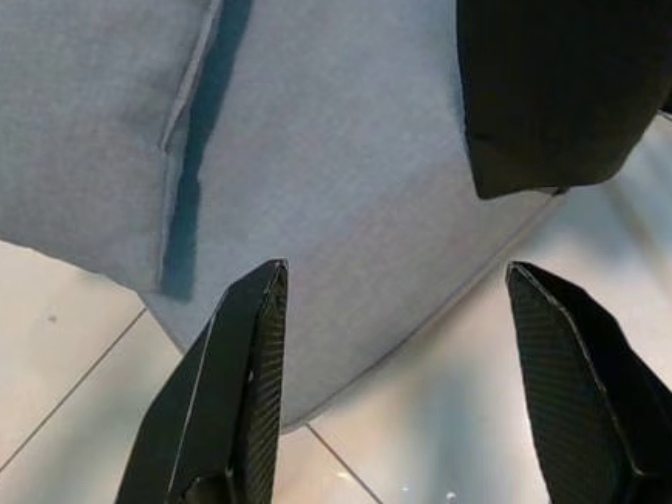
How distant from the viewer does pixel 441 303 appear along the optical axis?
422 mm

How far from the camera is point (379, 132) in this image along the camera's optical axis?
384mm

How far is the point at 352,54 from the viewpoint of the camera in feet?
1.304

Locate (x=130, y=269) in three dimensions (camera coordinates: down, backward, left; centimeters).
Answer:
(1.0, -38.9, 12.7)

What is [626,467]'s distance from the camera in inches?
2.81

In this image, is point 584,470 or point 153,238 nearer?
point 584,470

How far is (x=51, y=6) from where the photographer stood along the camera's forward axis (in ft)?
1.270

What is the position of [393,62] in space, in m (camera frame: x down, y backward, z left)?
(-0.121, -0.391, -0.036)

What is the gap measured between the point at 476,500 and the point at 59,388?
0.564 m

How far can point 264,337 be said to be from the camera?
9.0cm

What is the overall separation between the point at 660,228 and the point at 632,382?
2.173 feet

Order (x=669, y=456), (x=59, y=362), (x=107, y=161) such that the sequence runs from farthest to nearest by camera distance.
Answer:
(x=59, y=362) > (x=107, y=161) > (x=669, y=456)

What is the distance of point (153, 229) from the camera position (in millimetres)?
383

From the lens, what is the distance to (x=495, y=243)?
410 millimetres

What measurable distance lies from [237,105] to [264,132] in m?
0.028

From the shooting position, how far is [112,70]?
377 millimetres

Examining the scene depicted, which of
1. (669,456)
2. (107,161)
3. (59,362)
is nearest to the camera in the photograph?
(669,456)

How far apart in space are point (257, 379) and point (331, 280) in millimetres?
295

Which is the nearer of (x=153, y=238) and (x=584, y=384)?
(x=584, y=384)

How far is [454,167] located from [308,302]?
0.393ft

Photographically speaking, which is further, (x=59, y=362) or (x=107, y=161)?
(x=59, y=362)

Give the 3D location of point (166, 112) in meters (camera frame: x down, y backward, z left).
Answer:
(-0.087, -0.384, 0.106)

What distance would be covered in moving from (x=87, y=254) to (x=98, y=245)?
1.4cm
